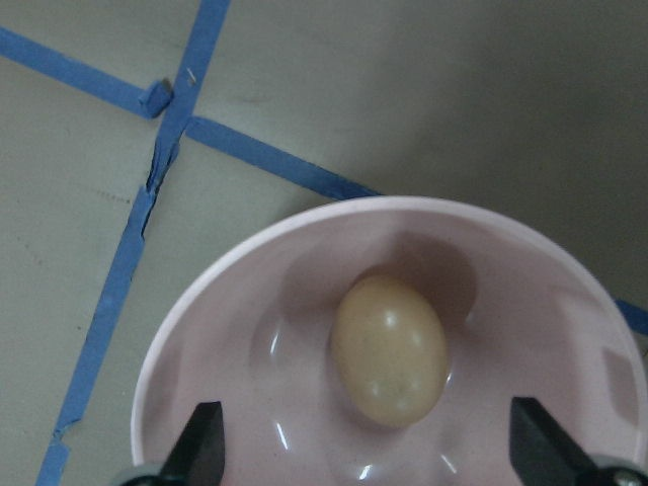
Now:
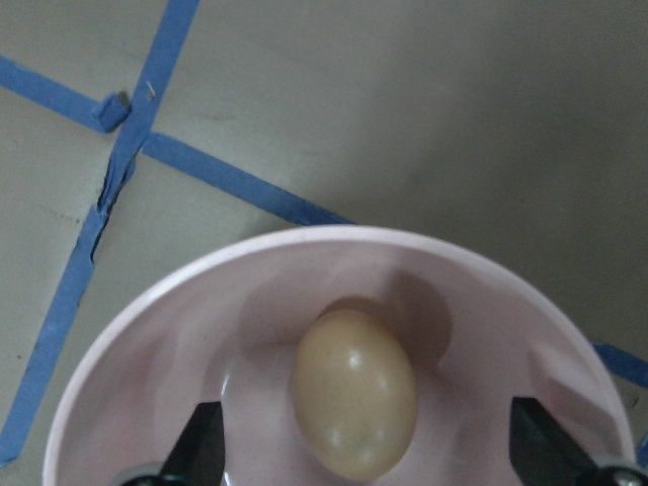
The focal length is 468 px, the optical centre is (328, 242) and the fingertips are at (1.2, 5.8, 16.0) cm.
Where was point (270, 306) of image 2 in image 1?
[310, 275]
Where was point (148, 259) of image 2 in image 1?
[194, 235]
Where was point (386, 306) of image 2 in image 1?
[416, 270]
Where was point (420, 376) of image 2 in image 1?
[449, 331]
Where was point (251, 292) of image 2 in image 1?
[292, 263]
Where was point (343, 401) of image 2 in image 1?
[382, 357]
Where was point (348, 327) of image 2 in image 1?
[383, 291]
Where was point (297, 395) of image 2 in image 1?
[339, 352]
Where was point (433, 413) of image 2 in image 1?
[461, 365]
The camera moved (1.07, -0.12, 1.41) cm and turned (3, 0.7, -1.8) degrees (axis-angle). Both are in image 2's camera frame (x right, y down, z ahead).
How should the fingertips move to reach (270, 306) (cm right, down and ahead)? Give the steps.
Match in image 1: (310, 275)
Lens distortion: small
Without the rotation = (310, 275) rotated by (-3, -0.7, 1.8) degrees = (303, 299)
Disparity in x = 303 - 270 = 33 px
Pixels from centre = 303 - 328 = -25 px
Depth = (focal length · move right - pixels from centre · move ahead) / disparity = (468 · 1.07 - (-25) · 1.41) / 33 = (500.76 - (-35.25)) / 33 = 536.01 / 33 = 16.2 cm
Right of the camera = (x - centre x) · depth / focal length = (270 - 328) · 16.2 / 468 = -2.0 cm
Down from the camera = (y - centre y) · depth / focal length = (306 - 242) · 16.2 / 468 = 2.2 cm
From the fingertips = (right, down, depth) - fingertips = (-2.0, 2.2, 16.2) - (1.2, 5.8, 16.0) = (-3.2, -3.6, 0.2) cm
Between the fingers? no
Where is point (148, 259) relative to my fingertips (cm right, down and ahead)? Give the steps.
Match in image 1: (194, 235)
Lens distortion: small
Without the rotation = (194, 235) rotated by (-3, -0.7, 1.8) degrees = (188, 255)
Disparity in x = 188 - 148 = 40 px
Pixels from centre = 188 - 328 = -140 px
Depth = (focal length · move right - pixels from centre · move ahead) / disparity = (468 · 1.07 - (-140) · 1.41) / 40 = (500.76 - (-197.4)) / 40 = 698.16 / 40 = 17.5 cm
Right of the camera = (x - centre x) · depth / focal length = (148 - 328) · 17.5 / 468 = -6.7 cm
Down from the camera = (y - centre y) · depth / focal length = (259 - 242) · 17.5 / 468 = 0.6 cm
From the fingertips = (right, down, depth) - fingertips = (-6.7, 0.6, 17.5) - (1.2, 5.8, 16.0) = (-7.9, -5.2, 1.5) cm
Between the fingers? no
